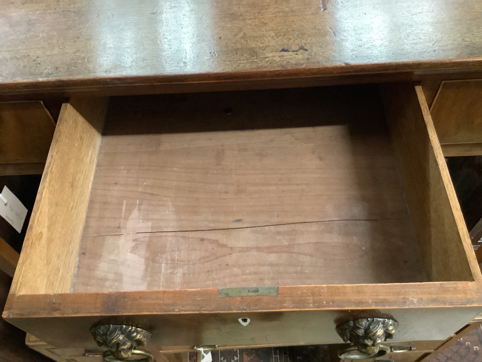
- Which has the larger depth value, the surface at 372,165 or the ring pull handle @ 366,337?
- The surface at 372,165.
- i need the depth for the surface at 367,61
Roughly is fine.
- 0.62m.
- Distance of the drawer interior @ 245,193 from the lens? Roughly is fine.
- 0.73m.
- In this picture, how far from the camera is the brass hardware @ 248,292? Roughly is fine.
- 0.55m.
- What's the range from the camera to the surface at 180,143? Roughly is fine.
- 0.79m.
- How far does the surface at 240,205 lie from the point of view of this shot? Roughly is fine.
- 0.72m.
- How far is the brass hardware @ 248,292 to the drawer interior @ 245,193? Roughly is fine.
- 0.21m.
